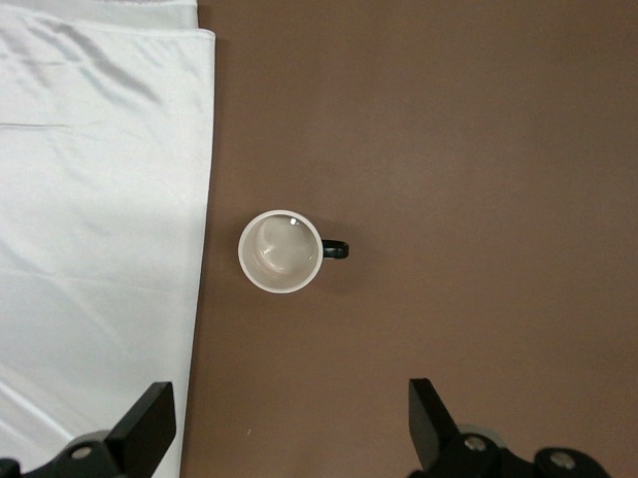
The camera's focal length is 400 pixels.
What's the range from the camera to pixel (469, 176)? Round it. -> 52 cm.
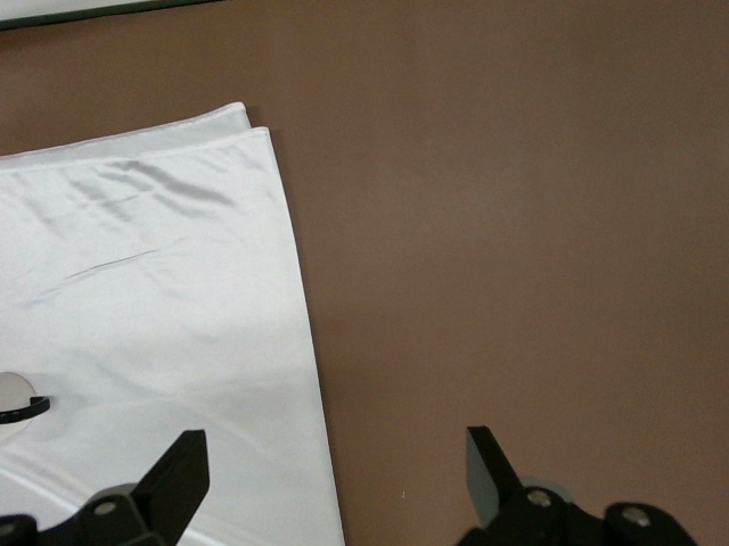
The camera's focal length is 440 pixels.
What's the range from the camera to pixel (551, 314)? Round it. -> 60 cm.
